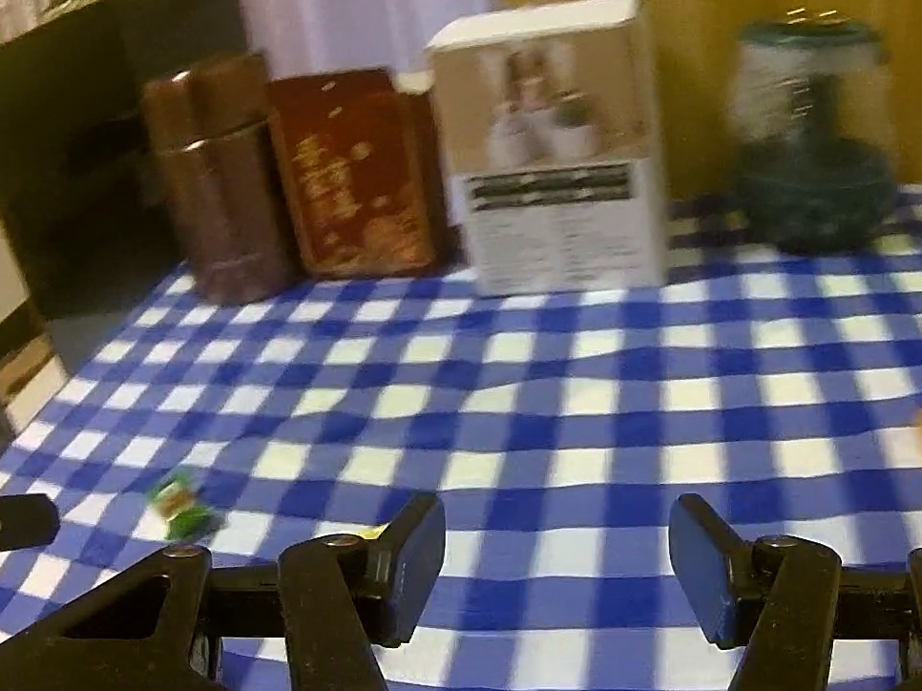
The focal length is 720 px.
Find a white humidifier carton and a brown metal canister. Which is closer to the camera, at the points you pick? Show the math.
White humidifier carton: at (545, 93), depth ≈ 42.4 cm
Brown metal canister: at (205, 115), depth ≈ 47.8 cm
Compare the depths: 42.4 < 47.8
Closer to the camera: white humidifier carton
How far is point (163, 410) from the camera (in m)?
0.423
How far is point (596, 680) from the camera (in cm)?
24.1
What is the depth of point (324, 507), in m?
0.338
